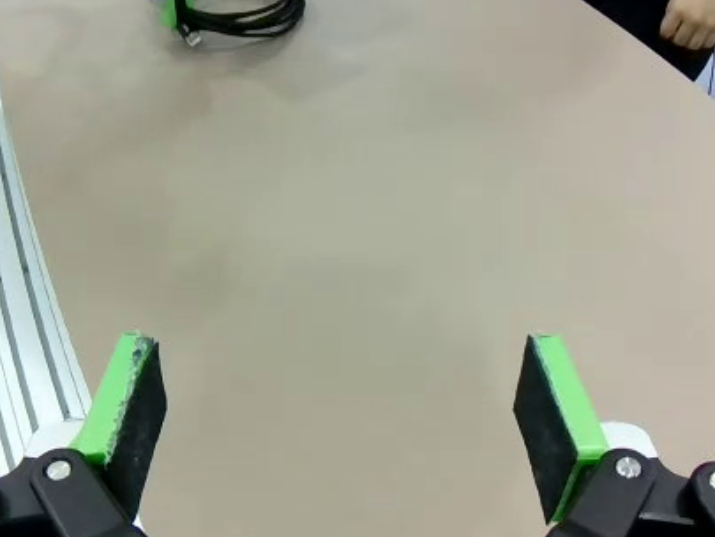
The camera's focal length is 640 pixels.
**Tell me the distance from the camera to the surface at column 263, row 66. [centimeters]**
53.5 centimetres

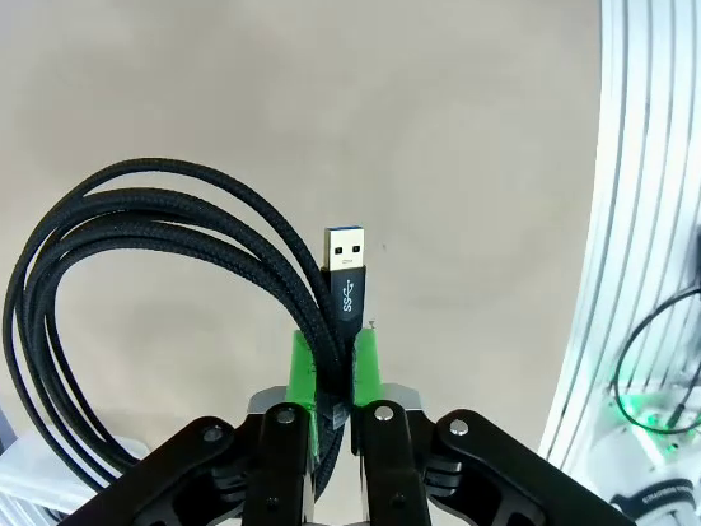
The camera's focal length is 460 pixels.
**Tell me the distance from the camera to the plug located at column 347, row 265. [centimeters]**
14.0 centimetres

